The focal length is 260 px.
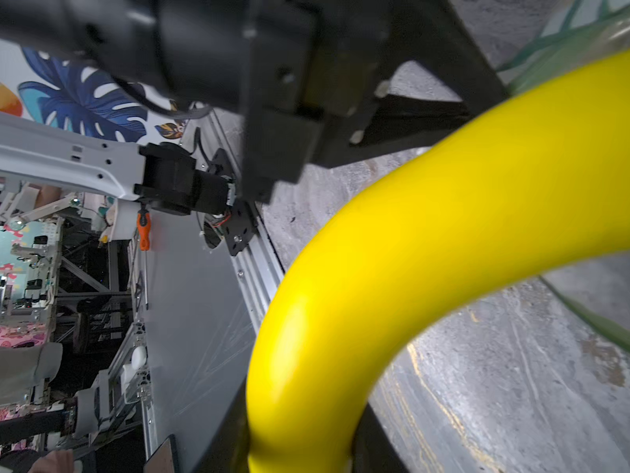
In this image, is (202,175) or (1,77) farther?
(1,77)

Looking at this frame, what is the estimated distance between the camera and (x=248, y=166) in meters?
0.086

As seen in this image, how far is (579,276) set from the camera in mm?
176

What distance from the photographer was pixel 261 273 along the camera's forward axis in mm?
379

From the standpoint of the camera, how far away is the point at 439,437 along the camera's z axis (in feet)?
0.708

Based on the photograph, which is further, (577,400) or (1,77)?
(1,77)

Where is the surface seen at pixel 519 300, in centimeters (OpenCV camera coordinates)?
(14.1, 4.1, 19.3)

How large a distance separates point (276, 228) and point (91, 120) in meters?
0.514

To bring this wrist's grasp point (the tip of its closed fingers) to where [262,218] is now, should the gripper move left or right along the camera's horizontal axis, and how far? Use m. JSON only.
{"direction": "left", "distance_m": 0.075}

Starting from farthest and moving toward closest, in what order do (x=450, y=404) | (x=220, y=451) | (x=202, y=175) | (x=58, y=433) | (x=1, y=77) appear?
(x=58, y=433) > (x=1, y=77) > (x=202, y=175) > (x=450, y=404) > (x=220, y=451)

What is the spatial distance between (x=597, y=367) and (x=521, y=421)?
2.17 inches

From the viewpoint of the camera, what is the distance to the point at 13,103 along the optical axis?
47.1 cm

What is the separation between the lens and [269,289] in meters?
0.365

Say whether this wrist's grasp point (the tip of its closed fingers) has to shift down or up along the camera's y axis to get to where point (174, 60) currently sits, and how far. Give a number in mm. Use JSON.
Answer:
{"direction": "up", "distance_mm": 100}

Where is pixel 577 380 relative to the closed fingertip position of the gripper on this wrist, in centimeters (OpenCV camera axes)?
(16.4, 3.2, 7.6)

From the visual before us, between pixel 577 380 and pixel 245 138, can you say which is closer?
pixel 245 138

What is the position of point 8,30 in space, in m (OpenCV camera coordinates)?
(-0.102, -0.064, 0.081)

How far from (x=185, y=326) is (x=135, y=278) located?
363mm

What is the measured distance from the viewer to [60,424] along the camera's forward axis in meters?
0.723

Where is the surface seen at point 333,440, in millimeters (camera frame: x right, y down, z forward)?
(4, 44, 63)

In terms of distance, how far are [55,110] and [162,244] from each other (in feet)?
1.075

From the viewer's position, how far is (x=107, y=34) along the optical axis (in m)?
0.077

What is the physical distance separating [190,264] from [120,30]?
0.507 meters

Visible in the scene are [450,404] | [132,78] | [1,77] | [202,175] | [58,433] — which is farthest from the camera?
[58,433]

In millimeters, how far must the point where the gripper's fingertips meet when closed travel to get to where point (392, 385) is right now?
180

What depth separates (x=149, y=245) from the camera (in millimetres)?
707

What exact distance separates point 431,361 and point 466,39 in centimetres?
21.2
